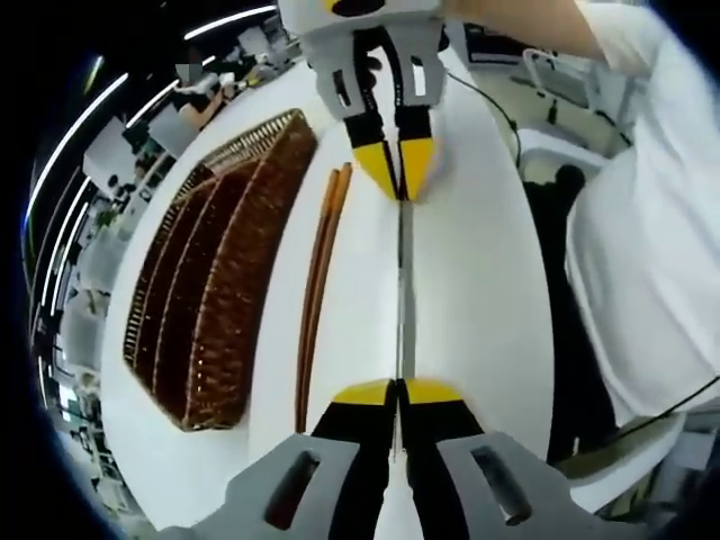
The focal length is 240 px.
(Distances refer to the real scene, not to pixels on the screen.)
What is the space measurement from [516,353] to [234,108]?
115.7 cm

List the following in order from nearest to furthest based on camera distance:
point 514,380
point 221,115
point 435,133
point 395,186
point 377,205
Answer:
point 514,380 → point 395,186 → point 377,205 → point 435,133 → point 221,115

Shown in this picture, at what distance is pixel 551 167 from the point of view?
30.1cm

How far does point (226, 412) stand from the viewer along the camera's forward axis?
0.12m

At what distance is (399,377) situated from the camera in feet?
0.41

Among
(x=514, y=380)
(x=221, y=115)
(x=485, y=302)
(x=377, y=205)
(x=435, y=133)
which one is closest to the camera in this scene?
(x=514, y=380)

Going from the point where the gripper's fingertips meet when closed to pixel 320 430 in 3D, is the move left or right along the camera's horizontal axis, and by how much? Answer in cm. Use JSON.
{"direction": "left", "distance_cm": 2.0}

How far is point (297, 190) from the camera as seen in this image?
8.69 inches

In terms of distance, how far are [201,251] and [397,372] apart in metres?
0.22

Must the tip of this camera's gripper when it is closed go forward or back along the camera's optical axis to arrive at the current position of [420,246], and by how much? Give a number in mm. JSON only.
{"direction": "forward", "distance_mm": 32}

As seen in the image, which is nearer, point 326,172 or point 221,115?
point 326,172

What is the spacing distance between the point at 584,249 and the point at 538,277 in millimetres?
131

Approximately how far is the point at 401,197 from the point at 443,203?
0.03 meters

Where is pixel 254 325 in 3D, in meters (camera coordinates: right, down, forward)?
(-0.104, 0.037, 0.165)

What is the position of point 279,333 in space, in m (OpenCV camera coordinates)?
(-0.077, 0.040, 0.156)

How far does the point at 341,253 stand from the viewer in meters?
0.17

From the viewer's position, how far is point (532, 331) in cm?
11.6

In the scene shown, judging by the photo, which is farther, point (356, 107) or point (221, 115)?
point (221, 115)

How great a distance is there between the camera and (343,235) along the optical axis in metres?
0.18

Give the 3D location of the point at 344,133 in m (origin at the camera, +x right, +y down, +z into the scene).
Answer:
(-0.051, -0.175, 0.247)

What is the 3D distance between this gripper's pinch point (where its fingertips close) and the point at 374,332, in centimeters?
2.4

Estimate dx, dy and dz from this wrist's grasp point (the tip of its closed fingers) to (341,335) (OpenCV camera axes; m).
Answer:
(-0.026, -0.015, 0.020)

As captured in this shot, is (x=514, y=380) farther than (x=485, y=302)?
No

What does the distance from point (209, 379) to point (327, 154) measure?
9.58 inches

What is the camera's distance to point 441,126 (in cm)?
21.0

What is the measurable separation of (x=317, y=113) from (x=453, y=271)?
0.34 m

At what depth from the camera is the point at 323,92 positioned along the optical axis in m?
0.11
